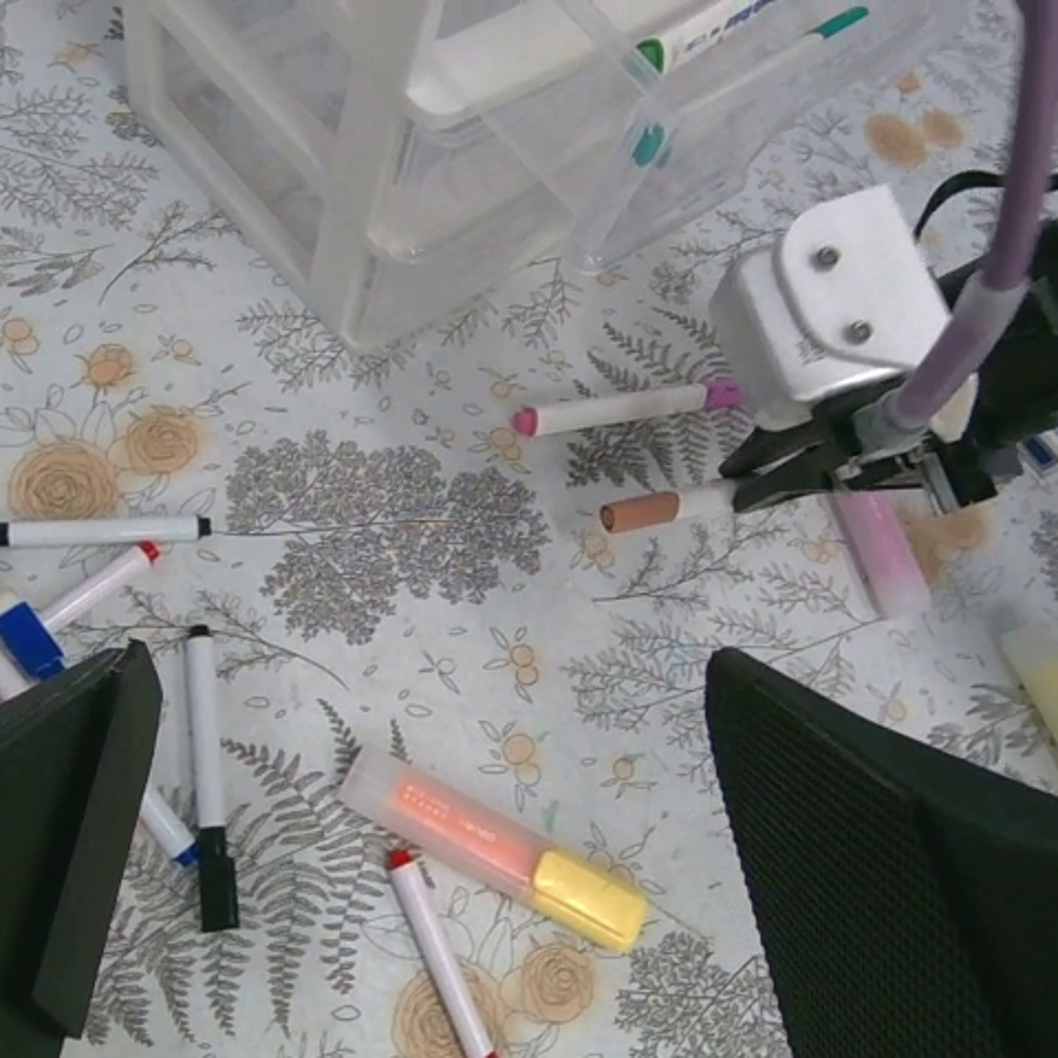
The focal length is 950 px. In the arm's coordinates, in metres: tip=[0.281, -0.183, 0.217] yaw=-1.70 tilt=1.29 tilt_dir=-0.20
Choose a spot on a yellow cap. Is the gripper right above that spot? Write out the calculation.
Yellow cap: at (587, 898)
Going straight down, the gripper lands at: (286, 817)
Error right in the picture: about 0.104 m
Error up in the picture: about -0.026 m
Picture right, in the arm's axes = (cos(yaw), sin(yaw)) = (cos(-1.70), sin(-1.70)) = (-0.129, -0.992)
Picture up, in the arm's axes = (-sin(yaw), cos(yaw)) = (0.992, -0.129)
Move = error right * picture right + error up * picture up = 0.104 * (-0.129, -0.992) + (-0.026) * (0.992, -0.129) = (-0.039, -0.100) m
Goal = tip + move = (0.281, -0.183) + (-0.039, -0.100) = (0.242, -0.283) m
Distance to move = sqrt((-0.039)^2 + (-0.100)^2) = 0.107 m
Lined up (within 0.02 m)? 0.107 >= 0.02, so no
